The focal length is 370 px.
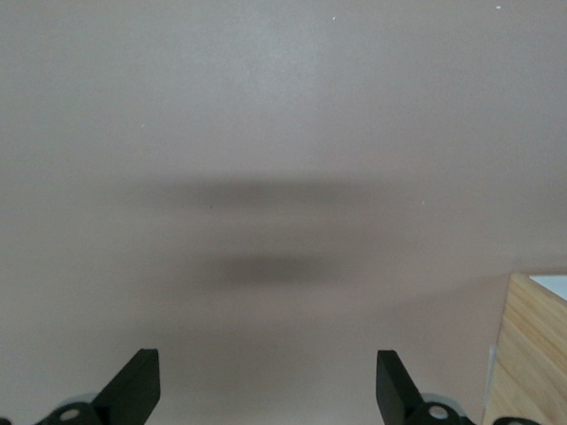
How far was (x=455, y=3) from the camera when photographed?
307 mm

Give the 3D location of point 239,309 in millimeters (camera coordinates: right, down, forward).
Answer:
(-46, 101, 381)

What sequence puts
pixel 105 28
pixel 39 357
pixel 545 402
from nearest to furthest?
pixel 105 28 < pixel 545 402 < pixel 39 357

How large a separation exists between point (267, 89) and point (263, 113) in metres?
0.020

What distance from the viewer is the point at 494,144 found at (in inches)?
13.45

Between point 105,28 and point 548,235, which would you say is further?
point 548,235

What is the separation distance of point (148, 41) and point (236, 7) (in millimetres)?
78

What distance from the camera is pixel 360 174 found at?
0.344 metres

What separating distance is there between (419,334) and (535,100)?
0.259 meters

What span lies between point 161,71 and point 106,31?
52 millimetres

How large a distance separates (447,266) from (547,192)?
0.396 ft

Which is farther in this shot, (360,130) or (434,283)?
(434,283)

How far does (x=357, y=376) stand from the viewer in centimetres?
41.2

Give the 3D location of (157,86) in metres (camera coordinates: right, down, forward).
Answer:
(-0.107, -0.108, 0.317)

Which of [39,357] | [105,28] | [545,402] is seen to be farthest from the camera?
[39,357]

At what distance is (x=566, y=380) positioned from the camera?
313 millimetres

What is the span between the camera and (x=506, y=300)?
0.390 m

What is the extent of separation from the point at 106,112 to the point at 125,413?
10.69 inches

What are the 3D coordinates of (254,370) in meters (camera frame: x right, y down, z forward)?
(-0.032, 0.175, 0.404)

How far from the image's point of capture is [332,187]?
0.347m

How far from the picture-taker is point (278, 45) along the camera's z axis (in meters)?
0.311

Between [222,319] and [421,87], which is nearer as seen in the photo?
[421,87]

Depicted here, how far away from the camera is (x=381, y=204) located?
353 millimetres
